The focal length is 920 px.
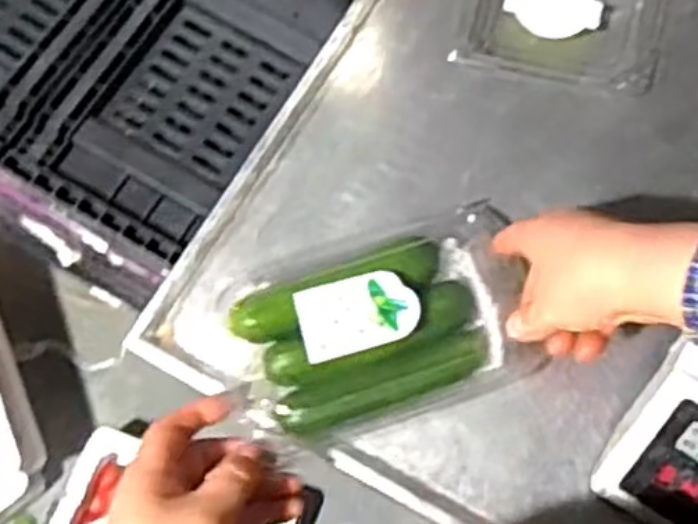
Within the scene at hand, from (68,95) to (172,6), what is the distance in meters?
0.105

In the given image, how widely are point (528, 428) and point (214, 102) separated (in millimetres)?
345

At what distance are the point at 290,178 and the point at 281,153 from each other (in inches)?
0.73

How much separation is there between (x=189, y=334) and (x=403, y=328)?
145 millimetres

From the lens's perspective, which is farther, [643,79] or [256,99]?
[256,99]

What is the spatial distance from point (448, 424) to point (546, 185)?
16.8 cm

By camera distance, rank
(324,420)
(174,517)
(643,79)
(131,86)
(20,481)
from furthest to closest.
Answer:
(20,481), (131,86), (643,79), (324,420), (174,517)

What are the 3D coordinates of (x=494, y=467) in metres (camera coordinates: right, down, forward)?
(0.087, 0.122, 0.546)

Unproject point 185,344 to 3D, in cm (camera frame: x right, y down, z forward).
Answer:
(-10.0, 5.0, 58.5)

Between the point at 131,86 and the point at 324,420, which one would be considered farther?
the point at 131,86

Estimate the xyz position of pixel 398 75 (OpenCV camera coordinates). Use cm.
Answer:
(3.4, -12.6, 61.6)

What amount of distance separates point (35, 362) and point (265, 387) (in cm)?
89.4

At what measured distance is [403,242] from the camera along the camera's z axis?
0.555m

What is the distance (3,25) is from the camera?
728 millimetres

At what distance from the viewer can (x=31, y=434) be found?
1254mm

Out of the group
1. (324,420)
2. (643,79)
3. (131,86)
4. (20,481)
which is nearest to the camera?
(324,420)

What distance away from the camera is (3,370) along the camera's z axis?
1259 millimetres

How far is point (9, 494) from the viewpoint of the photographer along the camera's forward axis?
126.8 cm

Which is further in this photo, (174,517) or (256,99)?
(256,99)

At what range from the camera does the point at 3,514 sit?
50.28 inches

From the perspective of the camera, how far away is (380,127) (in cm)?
61.0

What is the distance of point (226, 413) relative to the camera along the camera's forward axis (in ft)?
1.745

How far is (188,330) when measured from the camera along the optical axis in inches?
23.10
